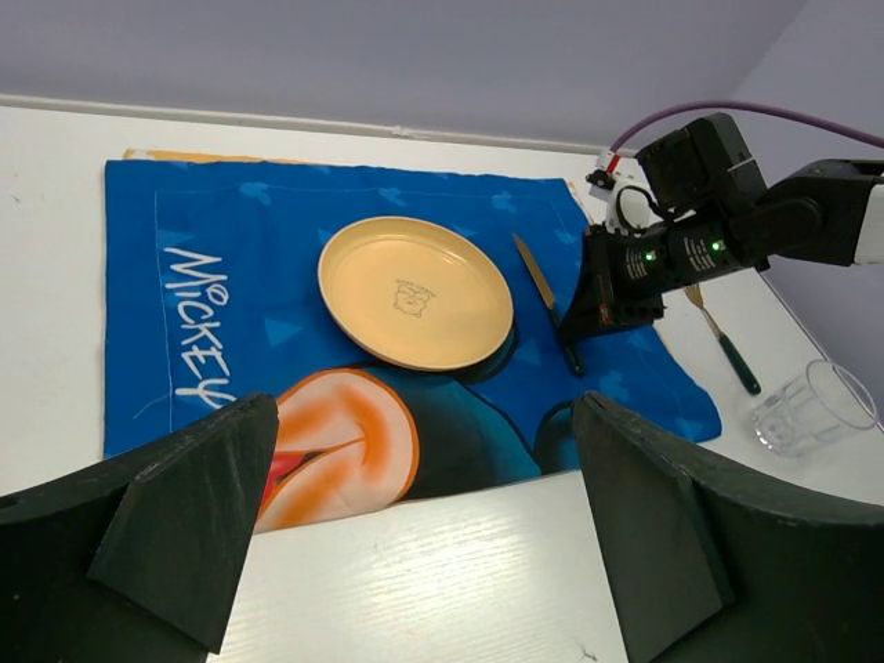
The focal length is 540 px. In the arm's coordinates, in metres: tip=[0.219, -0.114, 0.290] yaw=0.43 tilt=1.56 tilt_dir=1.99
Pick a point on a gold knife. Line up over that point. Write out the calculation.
Gold knife: pixel (575, 365)
Going straight down, the gripper lands at: (313, 614)
Offset right in the picture ≈ 0.232 m
Offset up in the picture ≈ 0.247 m
Picture right, in the arm's axes = (cos(yaw), sin(yaw)) = (cos(0.43), sin(0.43)) = (0.909, 0.417)
Picture up, in the arm's axes = (-sin(yaw), cos(yaw)) = (-0.417, 0.909)
Move = offset right × picture right + offset up × picture up = 0.232 × (0.909, 0.417) + 0.247 × (-0.417, 0.909) = (0.108, 0.321) m
Goal = tip + move = (0.219, -0.114) + (0.108, 0.321) = (0.327, 0.207) m
Distance to move = √(0.108² + 0.321²) = 0.339 m
Lined up before the move (within 0.02 m)? 0.339 ≥ 0.02, so no
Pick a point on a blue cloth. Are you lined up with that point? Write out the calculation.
Blue cloth: pixel (223, 238)
Going straight down, the gripper lands at: (313, 614)
Offset right in the picture ≈ -0.135 m
Offset up in the picture ≈ 0.323 m
Picture right, in the arm's axes = (cos(yaw), sin(yaw)) = (cos(0.43), sin(0.43)) = (0.909, 0.417)
Picture up, in the arm's axes = (-sin(yaw), cos(yaw)) = (-0.417, 0.909)
Move = offset right × picture right + offset up × picture up = -0.135 × (0.909, 0.417) + 0.323 × (-0.417, 0.909) = (-0.257, 0.237) m
Goal = tip + move = (0.219, -0.114) + (-0.257, 0.237) = (-0.038, 0.123) m
Distance to move = √((-0.257)² + 0.237²) = 0.350 m
Lined up (within 0.02 m)? 0.350 ≥ 0.02, so no
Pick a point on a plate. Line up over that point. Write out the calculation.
Plate: pixel (409, 289)
Going straight down, the gripper lands at: (313, 614)
Offset right in the picture ≈ 0.053 m
Offset up in the picture ≈ 0.308 m
Picture right, in the arm's axes = (cos(yaw), sin(yaw)) = (cos(0.43), sin(0.43)) = (0.909, 0.417)
Picture up, in the arm's axes = (-sin(yaw), cos(yaw)) = (-0.417, 0.909)
Move = offset right × picture right + offset up × picture up = 0.053 × (0.909, 0.417) + 0.308 × (-0.417, 0.909) = (-0.080, 0.302) m
Goal = tip + move = (0.219, -0.114) + (-0.080, 0.302) = (0.139, 0.188) m
Distance to move = √((-0.080)² + 0.302²) = 0.312 m
Lined up before the move (within 0.02 m)? 0.312 ≥ 0.02, so no
